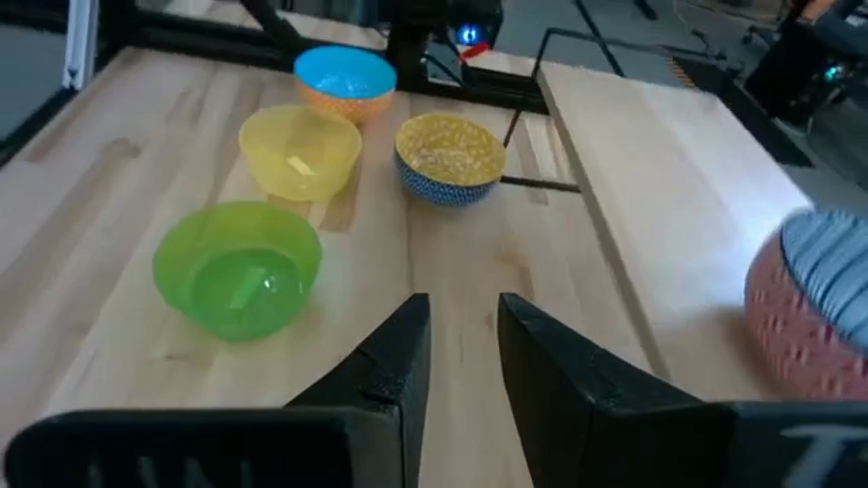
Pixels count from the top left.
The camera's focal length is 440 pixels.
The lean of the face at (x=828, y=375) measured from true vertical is 14 degrees.
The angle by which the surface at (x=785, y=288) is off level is 75 degrees.
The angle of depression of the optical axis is 47 degrees.
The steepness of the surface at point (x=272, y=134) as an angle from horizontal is 42 degrees.
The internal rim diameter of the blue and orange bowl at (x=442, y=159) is 12 centimetres.
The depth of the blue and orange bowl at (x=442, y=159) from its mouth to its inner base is 5 centimetres.
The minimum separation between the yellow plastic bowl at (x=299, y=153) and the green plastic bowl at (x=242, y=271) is 6 centimetres.
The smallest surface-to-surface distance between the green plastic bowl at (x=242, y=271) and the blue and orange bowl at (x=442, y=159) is 11 centimetres.
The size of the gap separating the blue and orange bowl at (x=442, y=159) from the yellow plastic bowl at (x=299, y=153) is 4 centimetres.
